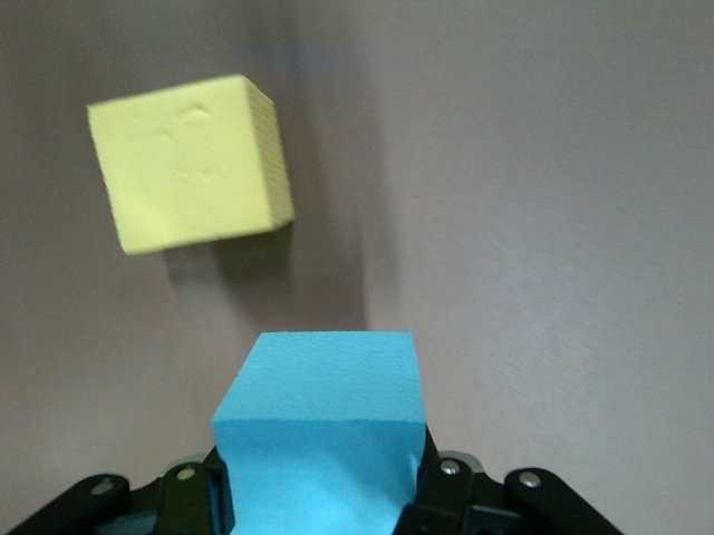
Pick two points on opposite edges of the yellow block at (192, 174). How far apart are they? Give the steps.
Actual size ~ 5.8 cm
Edges: (176, 87), (206, 241)
Size in the image = sqrt((206 - 176)**2 + (241 - 87)**2) = 157 px
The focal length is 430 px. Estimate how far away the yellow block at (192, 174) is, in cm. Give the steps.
Depth = focal length * actual size / size in the image = 430 * 5.8 / 157 = 15.9 cm
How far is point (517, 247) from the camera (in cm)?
21.7
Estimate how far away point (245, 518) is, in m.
0.125
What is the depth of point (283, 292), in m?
0.234
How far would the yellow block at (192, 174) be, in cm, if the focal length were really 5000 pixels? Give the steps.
Depth = focal length * actual size / size in the image = 5000 * 5.8 / 157 = 184.7 cm
